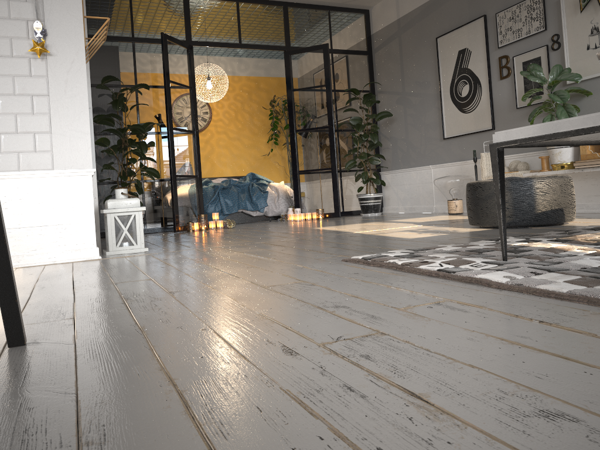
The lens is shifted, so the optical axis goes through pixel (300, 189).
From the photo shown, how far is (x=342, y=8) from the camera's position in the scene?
745 centimetres

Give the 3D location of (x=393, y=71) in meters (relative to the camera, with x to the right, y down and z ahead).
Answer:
(1.29, -1.63, 7.17)

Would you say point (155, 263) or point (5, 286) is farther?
point (155, 263)

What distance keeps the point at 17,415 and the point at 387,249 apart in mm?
2161

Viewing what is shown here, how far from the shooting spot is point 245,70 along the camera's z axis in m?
9.64

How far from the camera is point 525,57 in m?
5.08

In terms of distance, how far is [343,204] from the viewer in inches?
289

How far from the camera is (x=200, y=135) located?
9.24 metres

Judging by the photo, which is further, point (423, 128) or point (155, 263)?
point (423, 128)

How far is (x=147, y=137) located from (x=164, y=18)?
1.51 metres

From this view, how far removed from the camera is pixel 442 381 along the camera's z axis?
84 cm

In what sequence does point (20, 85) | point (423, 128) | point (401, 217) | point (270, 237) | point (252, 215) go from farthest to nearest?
point (252, 215) > point (423, 128) > point (401, 217) > point (270, 237) > point (20, 85)

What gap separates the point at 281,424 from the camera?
724mm

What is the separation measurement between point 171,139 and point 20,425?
5.37 meters

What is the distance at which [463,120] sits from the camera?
5.93 metres

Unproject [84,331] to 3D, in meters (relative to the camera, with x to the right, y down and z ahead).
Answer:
(-0.57, 0.38, 1.37)

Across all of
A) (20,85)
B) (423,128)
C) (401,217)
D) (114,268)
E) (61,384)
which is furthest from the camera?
(423,128)

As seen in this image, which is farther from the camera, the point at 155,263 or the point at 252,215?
the point at 252,215

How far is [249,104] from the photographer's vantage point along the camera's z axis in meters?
9.64

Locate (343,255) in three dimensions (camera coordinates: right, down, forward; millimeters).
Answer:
(225, 339, 2676)

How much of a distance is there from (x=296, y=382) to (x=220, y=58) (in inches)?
358

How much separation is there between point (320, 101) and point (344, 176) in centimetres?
114

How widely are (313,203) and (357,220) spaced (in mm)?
1024
